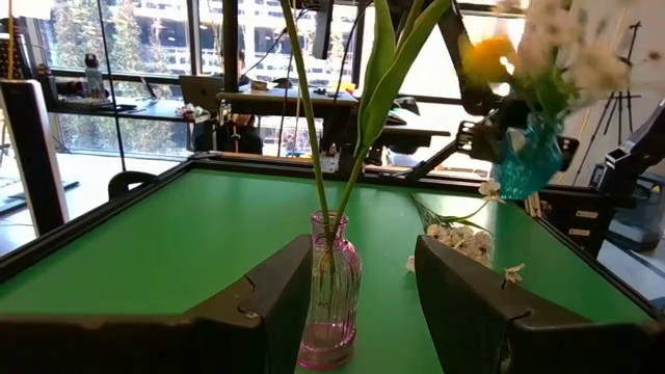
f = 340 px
Is pixel 593,250 further back in the scene than pixel 204,21? Format: JSON
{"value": false}

So is the pink vase further from the camera than 0.4m, would you say? Format: JSON
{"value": false}

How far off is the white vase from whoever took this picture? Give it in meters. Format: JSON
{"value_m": null}

What's the distance to pixel 81,43 from the camera position? Give it in meters. Format: JSON
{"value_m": 2.74}

